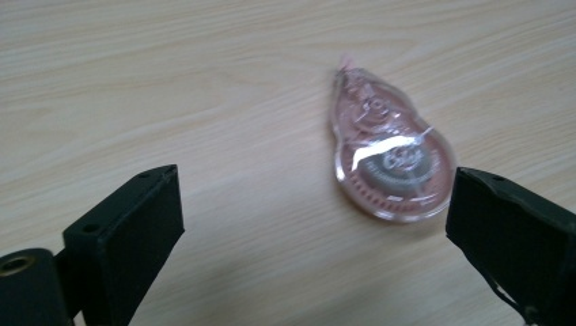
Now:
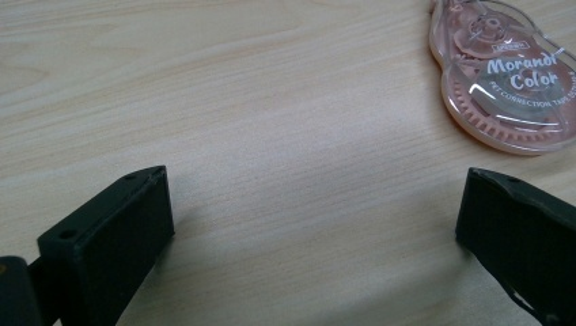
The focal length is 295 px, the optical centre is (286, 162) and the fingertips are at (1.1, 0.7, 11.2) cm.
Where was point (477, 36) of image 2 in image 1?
[365, 115]
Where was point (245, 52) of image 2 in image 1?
[168, 132]
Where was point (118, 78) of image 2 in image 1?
[49, 162]
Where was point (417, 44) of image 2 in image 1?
[322, 117]
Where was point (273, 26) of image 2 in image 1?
[196, 105]
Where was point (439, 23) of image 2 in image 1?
[338, 100]
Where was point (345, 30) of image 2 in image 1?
[260, 107]
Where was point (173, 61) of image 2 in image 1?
[102, 144]
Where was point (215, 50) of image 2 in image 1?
[141, 132]
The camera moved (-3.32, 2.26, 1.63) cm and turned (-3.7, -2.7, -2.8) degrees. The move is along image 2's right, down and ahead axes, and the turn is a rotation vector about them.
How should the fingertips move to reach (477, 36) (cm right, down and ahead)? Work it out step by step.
Same point in image 1: (365, 115)
Lens distortion: small
Without the rotation = (365, 115) rotated by (3.7, 2.7, 2.8) degrees = (384, 99)
Parallax in x = 384 - 477 = -93 px
Pixels from centre = 384 - 286 = 98 px
Depth = (focal length × move right - pixels from centre × move ahead) / parallax = (295 × (-3.32) - 98 × 1.63) / (-93) = (-979.4 - 159.74) / (-93) = -1139.14 / (-93) = 12.2 cm
Right of the camera = (x - centre x) × depth / focal length = (477 - 286) × 12.2 / 295 = 7.9 cm
Down from the camera = (y - centre y) × depth / focal length = (36 - 162) × 12.2 / 295 = -5.2 cm
Offset = (right, down, depth) - fingertips = (7.9, -5.2, 12.2) - (1.1, 0.7, 11.2) = (6.8, -5.9, 1.0) cm
Between the fingers? no
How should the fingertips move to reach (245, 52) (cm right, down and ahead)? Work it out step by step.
Same point in image 1: (168, 132)
Lens distortion: small
Without the rotation = (168, 132) rotated by (3.7, 2.7, 2.8) degrees = (185, 108)
Parallax in x = 185 - 245 = -60 px
Pixels from centre = 185 - 286 = -101 px
Depth = (focal length × move right - pixels from centre × move ahead) / parallax = (295 × (-3.32) - (-101) × 1.63) / (-60) = (-979.4 - (-164.63)) / (-60) = -814.77 / (-60) = 13.6 cm
Right of the camera = (x - centre x) × depth / focal length = (245 - 286) × 13.6 / 295 = -1.9 cm
Down from the camera = (y - centre y) × depth / focal length = (52 - 162) × 13.6 / 295 = -5.1 cm
Offset = (right, down, depth) - fingertips = (-1.9, -5.1, 13.6) - (1.1, 0.7, 11.2) = (-3.0, -5.8, 2.4) cm
Between the fingers? no
